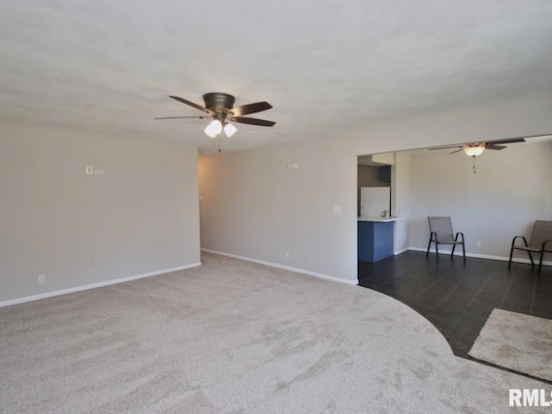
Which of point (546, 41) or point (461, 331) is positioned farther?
point (461, 331)

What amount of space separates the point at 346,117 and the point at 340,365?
2.76 meters

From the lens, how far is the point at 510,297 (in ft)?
13.1

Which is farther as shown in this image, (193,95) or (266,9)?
(193,95)

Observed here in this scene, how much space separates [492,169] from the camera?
6.30 m

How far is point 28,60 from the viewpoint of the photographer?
211cm

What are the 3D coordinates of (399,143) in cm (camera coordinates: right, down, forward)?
(160, -84, 391)

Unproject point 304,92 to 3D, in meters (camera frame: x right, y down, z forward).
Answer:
(0.26, -1.08, 2.80)

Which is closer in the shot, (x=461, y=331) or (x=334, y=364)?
(x=334, y=364)

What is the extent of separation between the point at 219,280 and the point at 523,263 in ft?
19.1

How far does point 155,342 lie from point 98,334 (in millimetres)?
673

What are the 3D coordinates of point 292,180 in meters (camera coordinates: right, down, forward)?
(0.29, -0.47, 5.34)

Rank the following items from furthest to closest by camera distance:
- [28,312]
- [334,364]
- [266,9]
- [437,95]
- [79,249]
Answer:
[79,249] → [28,312] → [437,95] → [334,364] → [266,9]

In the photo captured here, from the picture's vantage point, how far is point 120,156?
15.7 ft

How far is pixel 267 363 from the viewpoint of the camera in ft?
8.10

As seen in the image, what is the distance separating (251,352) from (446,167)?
20.7 ft

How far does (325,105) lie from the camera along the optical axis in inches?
126

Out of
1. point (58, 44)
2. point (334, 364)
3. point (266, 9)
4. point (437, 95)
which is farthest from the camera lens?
point (437, 95)

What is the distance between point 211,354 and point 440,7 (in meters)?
2.94

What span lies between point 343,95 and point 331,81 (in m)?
0.39

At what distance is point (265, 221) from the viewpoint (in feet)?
19.2

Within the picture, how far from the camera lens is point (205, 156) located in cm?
709

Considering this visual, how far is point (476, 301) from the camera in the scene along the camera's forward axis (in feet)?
12.6
